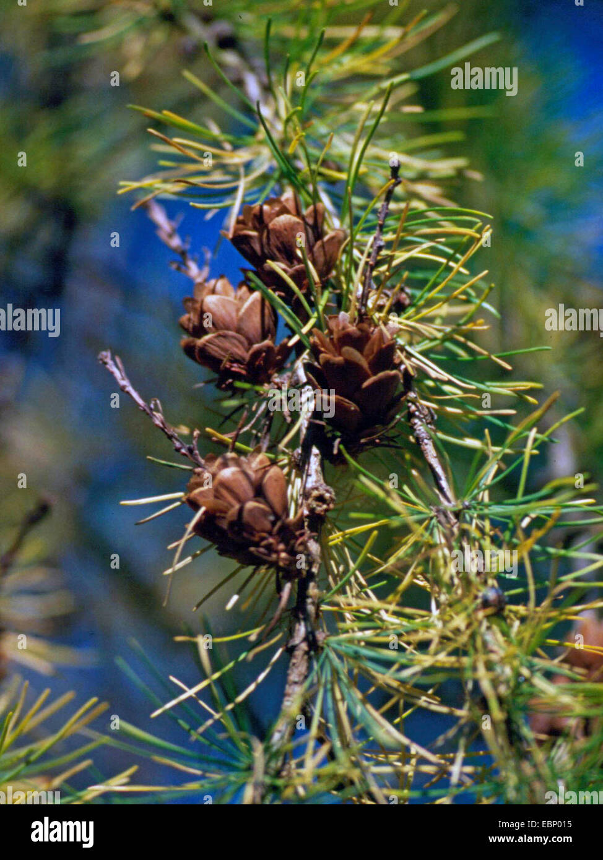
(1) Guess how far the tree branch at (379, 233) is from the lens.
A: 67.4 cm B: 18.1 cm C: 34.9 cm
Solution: B: 18.1 cm
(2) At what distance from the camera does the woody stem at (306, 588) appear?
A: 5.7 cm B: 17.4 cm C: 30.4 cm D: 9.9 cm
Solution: B: 17.4 cm
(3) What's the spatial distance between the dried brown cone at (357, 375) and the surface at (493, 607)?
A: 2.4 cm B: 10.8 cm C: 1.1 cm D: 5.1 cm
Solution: D: 5.1 cm
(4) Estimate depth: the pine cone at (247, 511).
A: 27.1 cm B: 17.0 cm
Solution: B: 17.0 cm
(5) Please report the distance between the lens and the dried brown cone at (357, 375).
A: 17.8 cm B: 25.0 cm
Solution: A: 17.8 cm
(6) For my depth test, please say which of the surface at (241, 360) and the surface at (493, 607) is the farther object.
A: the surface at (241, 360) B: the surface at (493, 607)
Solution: A: the surface at (241, 360)
